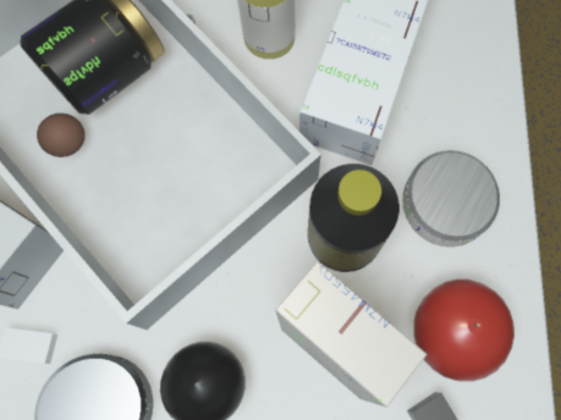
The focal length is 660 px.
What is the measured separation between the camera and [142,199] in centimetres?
61.7

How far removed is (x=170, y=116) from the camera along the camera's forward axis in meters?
0.636

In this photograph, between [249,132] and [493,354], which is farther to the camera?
[249,132]

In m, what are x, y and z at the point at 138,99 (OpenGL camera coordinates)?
(-0.134, 0.106, -0.641)

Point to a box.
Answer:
[348, 337]

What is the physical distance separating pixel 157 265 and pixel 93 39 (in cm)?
20.1

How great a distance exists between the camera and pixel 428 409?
54.1 centimetres

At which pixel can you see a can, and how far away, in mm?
[451,198], 577 mm

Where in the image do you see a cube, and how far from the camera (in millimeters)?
[433,418], 539 millimeters

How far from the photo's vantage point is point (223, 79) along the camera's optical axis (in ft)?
2.016

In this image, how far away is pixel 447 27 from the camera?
65.7cm

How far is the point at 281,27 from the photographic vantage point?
1.959ft

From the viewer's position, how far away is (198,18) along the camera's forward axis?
2.179 feet

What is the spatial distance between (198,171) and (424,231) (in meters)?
0.215

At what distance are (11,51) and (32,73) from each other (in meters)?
0.032

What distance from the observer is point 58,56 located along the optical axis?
0.560m

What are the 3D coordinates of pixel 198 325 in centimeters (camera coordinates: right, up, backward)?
(-7.0, -9.9, -59.1)

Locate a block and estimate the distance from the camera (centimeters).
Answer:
(27, 346), 57.8 centimeters

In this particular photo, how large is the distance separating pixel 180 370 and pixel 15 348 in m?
0.151
